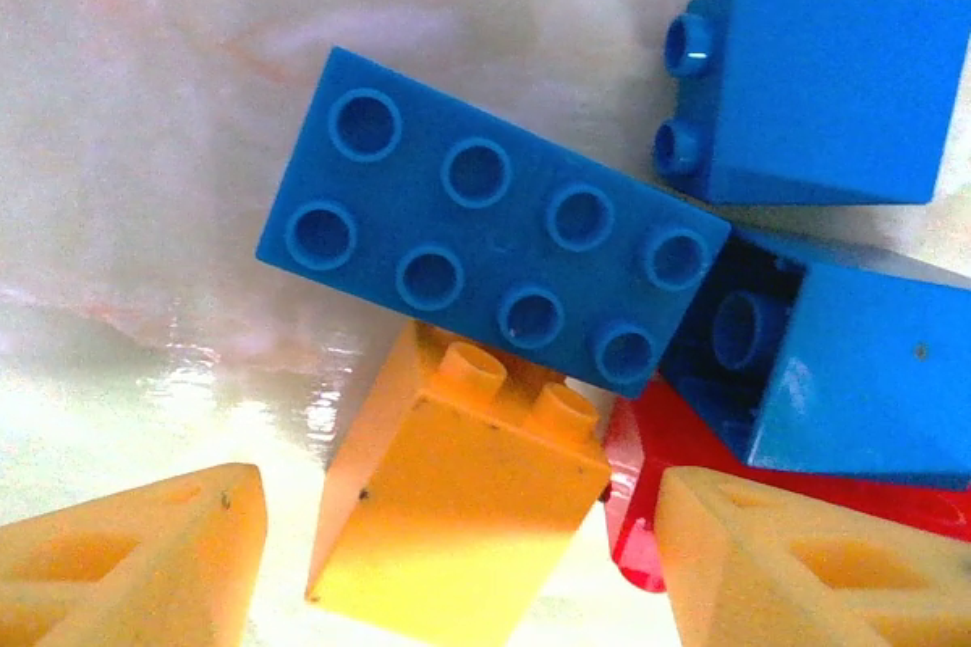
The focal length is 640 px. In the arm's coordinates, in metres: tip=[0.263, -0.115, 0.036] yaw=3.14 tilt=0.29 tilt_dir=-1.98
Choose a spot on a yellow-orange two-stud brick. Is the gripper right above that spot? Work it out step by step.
Yellow-orange two-stud brick: at (429, 510)
Going straight down, the gripper lands at: (460, 456)
Gap right in the image ≈ -0.005 m
Gap up in the image ≈ -0.004 m
Image right, in the arm's axes = (cos(yaw), sin(yaw)) = (cos(3.14), sin(3.14)) = (-1.000, 0.002)
Image up, in the arm's axes = (-sin(yaw), cos(yaw)) = (-0.002, -1.000)
Move = gap right × image right + gap up × image up = -0.005 × (-1.000, 0.002) + (-0.004) × (-0.002, -1.000) = (0.005, 0.004) m
Target = tip + move = (0.263, -0.115) + (0.005, 0.004) = (0.268, -0.111) m
Length of the move = √(0.005² + 0.004²) = 0.006 m
Lined up (within 0.02 m)? 0.006 < 0.02, so yes
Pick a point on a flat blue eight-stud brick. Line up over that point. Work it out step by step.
Flat blue eight-stud brick: at (486, 243)
Going straight down, the gripper lands at: (460, 456)
Gap right in the image ≈ 0.004 m
Gap up in the image ≈ 0.032 m
Image right, in the arm's axes = (cos(yaw), sin(yaw)) = (cos(3.14), sin(3.14)) = (-1.000, 0.002)
Image up, in the arm's axes = (-sin(yaw), cos(yaw)) = (-0.002, -1.000)
Move = gap right × image right + gap up × image up = 0.004 × (-1.000, 0.002) + 0.032 × (-0.002, -1.000) = (-0.004, -0.032) m
Target = tip + move = (0.263, -0.115) + (-0.004, -0.032) = (0.259, -0.147) m
Length of the move = √((-0.004)² + (-0.032)²) = 0.032 m
Lined up already (within 0.02 m)? 0.032 ≥ 0.02, so no
